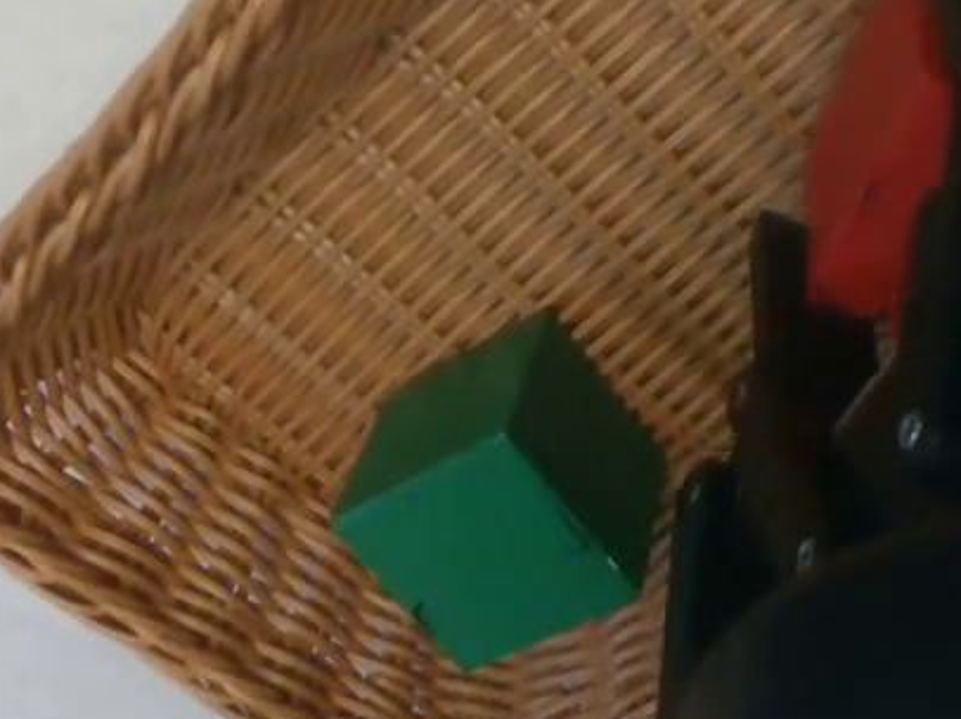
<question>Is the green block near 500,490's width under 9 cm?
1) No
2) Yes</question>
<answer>2) Yes</answer>
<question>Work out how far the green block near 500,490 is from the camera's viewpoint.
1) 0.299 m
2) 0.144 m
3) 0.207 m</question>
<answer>1) 0.299 m</answer>
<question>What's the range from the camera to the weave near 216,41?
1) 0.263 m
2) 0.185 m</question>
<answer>1) 0.263 m</answer>
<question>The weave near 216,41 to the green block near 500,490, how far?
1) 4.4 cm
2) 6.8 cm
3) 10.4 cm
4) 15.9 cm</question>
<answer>3) 10.4 cm</answer>
